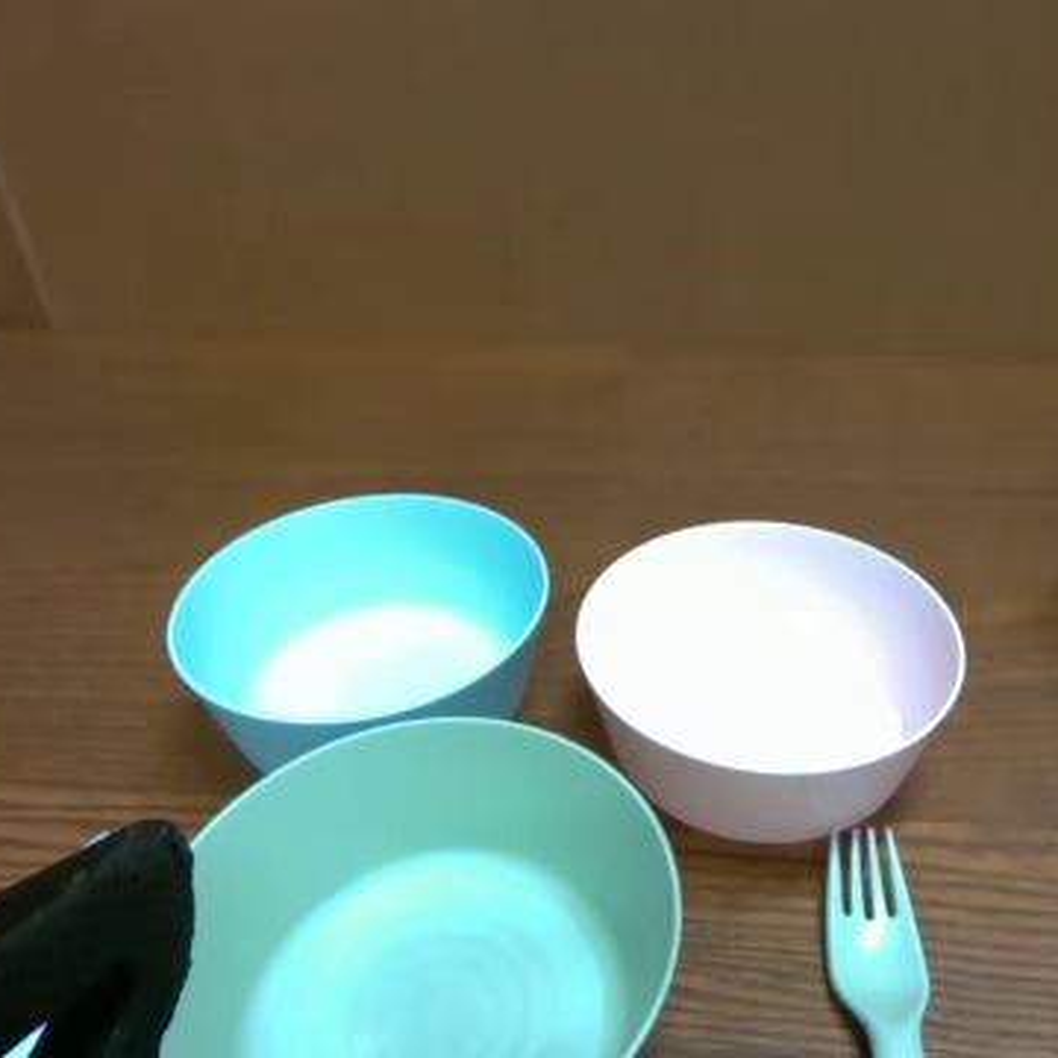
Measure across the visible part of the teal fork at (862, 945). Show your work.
Real size ≈ 2.5 cm
Edges: (827, 948), (921, 940)
Apparent size = sqrt((921 - 827)^2 + (948 - 940)^2) = 94 px
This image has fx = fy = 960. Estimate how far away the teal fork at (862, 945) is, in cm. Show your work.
Distance from the camera = focal length * real size / apparent size = 960 * 2.5 / 94 = 25.5 cm
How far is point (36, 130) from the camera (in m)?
0.55
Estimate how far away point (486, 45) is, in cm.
50.8
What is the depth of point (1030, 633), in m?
0.37
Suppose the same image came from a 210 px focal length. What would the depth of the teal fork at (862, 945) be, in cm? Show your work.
Distance from the camera = focal length * real size / apparent size = 210 * 2.5 / 94 = 5.6 cm
